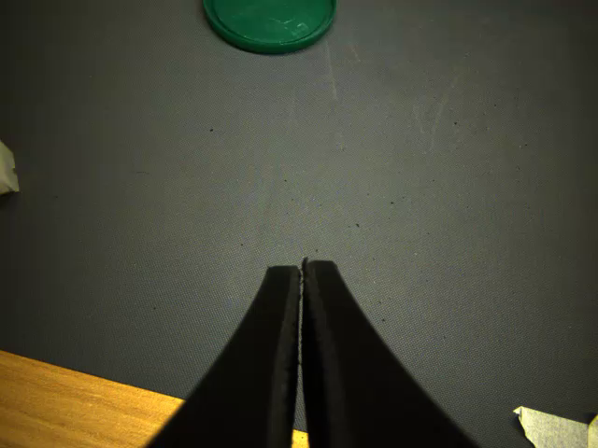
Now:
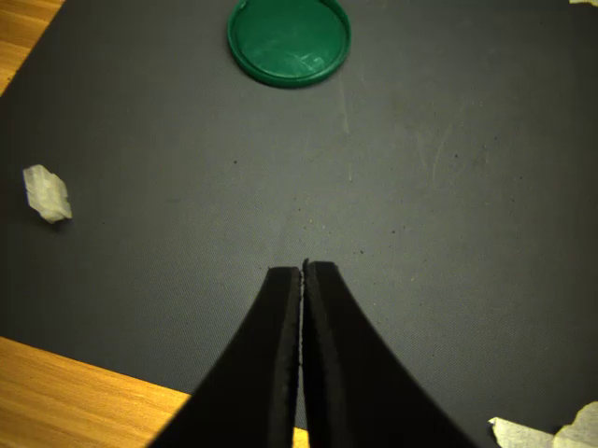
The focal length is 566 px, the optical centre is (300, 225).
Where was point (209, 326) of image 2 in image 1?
[183, 310]
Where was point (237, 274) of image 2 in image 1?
[215, 252]
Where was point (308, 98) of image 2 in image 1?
[291, 64]
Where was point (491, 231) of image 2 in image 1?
[500, 201]
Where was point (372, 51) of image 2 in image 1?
[359, 17]
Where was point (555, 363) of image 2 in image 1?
[583, 343]
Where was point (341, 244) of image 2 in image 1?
[333, 216]
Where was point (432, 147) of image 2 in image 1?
[429, 114]
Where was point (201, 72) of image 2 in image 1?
[171, 37]
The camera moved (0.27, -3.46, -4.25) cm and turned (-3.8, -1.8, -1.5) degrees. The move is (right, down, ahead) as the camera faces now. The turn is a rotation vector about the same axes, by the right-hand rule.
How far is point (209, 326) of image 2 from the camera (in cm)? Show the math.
Same point in image 1: (183, 310)
Lens distortion: small
With the camera's turn undone = (183, 310) rotated by (3.8, 1.8, 1.5) degrees = (201, 269)
Shift in y = 269 − 326 = -57 px
Pixels from centre = 269 − 225 = 44 px
Depth = (focal length × move down − pixels from centre × move ahead) / shift = (566 × (-3.46) − 44 × (-4.25)) / (-57) = (-1958.36 − (-187)) / (-57) = -1771.36 / (-57) = 31.1 cm
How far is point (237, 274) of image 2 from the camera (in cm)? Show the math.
Same point in image 1: (215, 252)
Lens distortion: small
With the camera's turn undone = (215, 252) rotated by (3.8, 1.8, 1.5) degrees = (233, 212)
Shift in y = 212 − 274 = -62 px
Pixels from centre = 212 − 225 = -13 px
Depth = (focal length × move down − pixels from centre × move ahead) / shift = (566 × (-3.46) − (-13) × (-4.25)) / (-62) = (-1958.36 − 55.25) / (-62) = -2013.61 / (-62) = 32.5 cm
